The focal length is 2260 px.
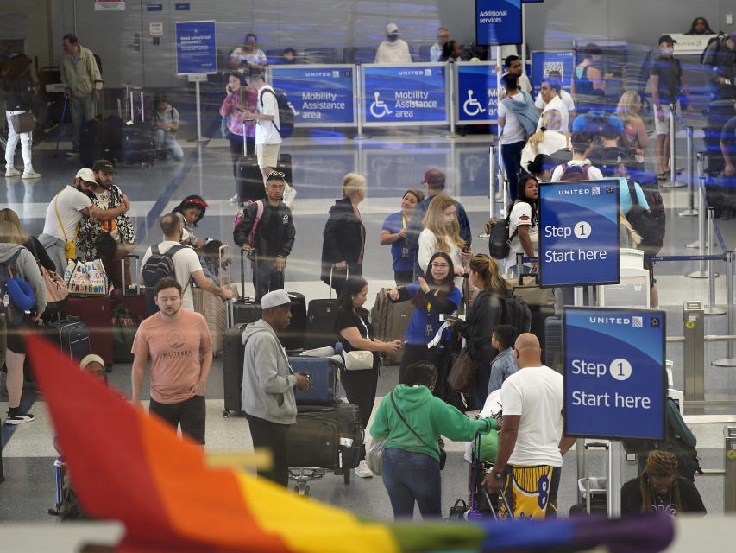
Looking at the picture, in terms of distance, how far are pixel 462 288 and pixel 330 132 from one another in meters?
24.2

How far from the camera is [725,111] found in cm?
3605

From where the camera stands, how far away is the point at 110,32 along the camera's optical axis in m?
43.0

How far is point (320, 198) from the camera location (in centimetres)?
3127

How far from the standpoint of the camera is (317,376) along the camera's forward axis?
1385cm

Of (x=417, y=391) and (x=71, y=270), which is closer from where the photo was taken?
(x=417, y=391)

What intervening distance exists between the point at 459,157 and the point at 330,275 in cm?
1772

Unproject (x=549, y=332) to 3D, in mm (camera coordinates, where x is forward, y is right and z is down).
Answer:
(15241, 1220, 375)

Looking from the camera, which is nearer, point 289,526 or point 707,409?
point 289,526

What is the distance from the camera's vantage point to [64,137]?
3598cm

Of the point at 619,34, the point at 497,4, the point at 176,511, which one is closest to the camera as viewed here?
the point at 176,511

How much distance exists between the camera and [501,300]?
15079mm

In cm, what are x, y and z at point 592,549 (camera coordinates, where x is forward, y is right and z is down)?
(218, 22, 26)

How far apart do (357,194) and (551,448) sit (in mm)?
7850

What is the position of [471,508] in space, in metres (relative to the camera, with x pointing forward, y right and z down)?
(12.18, 0.56, 1.25)

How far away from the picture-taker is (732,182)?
2859 centimetres

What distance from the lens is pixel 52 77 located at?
38608 mm

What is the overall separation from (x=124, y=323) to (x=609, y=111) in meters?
18.9

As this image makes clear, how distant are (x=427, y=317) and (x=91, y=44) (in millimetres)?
27624

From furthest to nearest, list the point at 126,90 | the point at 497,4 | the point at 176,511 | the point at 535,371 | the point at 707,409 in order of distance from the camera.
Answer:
the point at 126,90 → the point at 497,4 → the point at 707,409 → the point at 535,371 → the point at 176,511

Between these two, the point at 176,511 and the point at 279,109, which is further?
the point at 279,109

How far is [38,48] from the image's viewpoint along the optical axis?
40.1 m

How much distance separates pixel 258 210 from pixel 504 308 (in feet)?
15.8
